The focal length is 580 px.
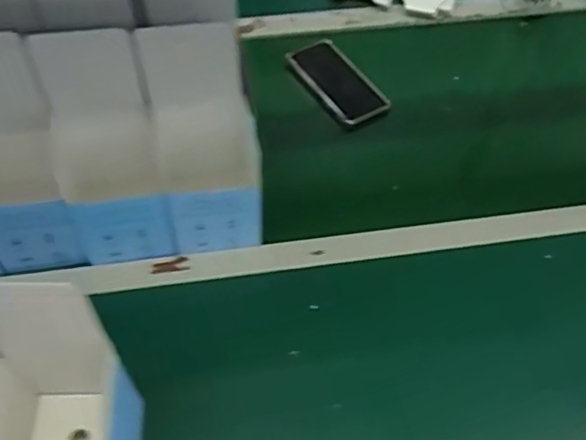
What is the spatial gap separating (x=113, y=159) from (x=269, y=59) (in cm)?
36.6

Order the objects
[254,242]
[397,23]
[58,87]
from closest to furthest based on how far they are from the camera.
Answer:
[58,87]
[254,242]
[397,23]

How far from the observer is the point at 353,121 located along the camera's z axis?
0.90 metres

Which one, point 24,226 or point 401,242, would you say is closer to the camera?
point 24,226

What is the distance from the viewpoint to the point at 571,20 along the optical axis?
107.4cm

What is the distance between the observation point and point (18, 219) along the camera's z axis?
2.102 ft

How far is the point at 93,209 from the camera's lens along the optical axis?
2.107 feet

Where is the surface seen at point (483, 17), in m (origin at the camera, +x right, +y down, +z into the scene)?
(0.316, -0.321, 1.072)

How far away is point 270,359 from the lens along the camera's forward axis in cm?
86.1

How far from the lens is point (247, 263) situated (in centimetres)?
73.3

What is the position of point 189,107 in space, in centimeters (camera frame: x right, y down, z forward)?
(-11.5, -11.4, 67.7)

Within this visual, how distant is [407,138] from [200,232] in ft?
1.32

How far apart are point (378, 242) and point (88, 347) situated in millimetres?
390

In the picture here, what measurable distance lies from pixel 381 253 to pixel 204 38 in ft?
1.07

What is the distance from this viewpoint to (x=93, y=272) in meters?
0.71

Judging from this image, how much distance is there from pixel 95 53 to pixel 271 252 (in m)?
0.29

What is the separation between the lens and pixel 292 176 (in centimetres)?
97.8

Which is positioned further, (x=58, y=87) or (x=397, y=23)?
(x=397, y=23)

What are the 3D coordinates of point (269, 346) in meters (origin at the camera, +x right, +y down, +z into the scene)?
(-0.037, 0.197, 0.860)

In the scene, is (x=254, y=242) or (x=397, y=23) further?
(x=397, y=23)

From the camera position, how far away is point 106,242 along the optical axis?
0.69 m

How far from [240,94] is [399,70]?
367 mm

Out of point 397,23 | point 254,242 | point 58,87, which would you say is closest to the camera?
point 58,87
